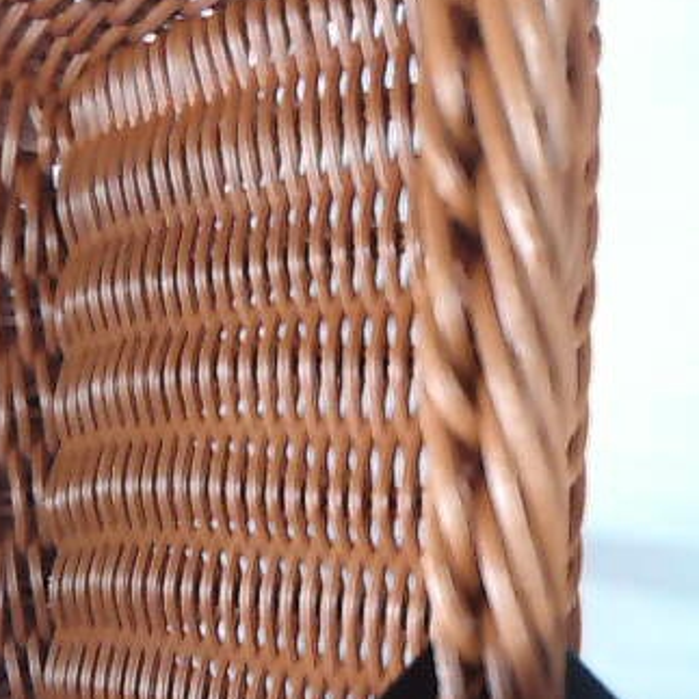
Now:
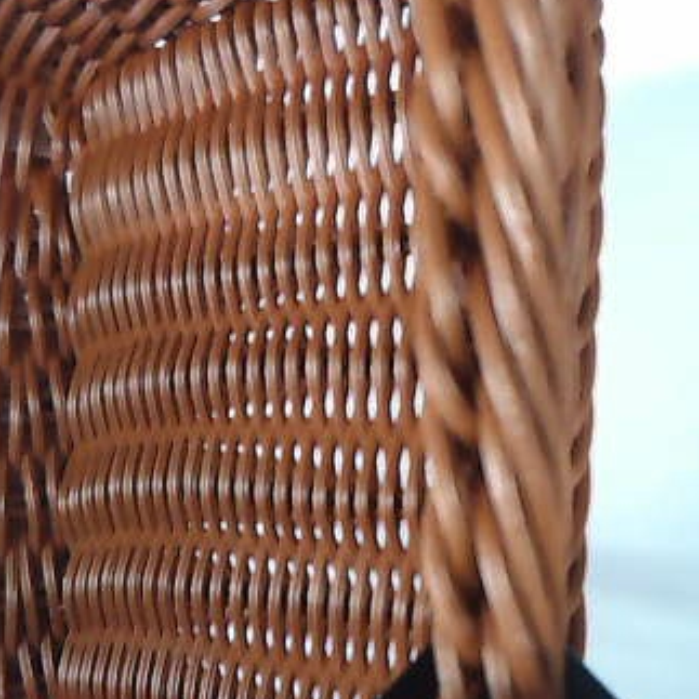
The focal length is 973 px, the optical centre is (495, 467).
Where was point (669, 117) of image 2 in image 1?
hidden
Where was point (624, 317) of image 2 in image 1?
hidden
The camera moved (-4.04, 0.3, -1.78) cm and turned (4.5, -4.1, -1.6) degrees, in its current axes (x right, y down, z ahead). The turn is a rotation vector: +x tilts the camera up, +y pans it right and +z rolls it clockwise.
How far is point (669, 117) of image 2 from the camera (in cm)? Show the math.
Match in image 1: hidden, so can't triangulate
Depth by eye: about 33.6 cm
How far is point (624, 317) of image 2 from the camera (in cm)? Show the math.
Match in image 1: hidden, so can't triangulate
Depth by eye: about 32.1 cm
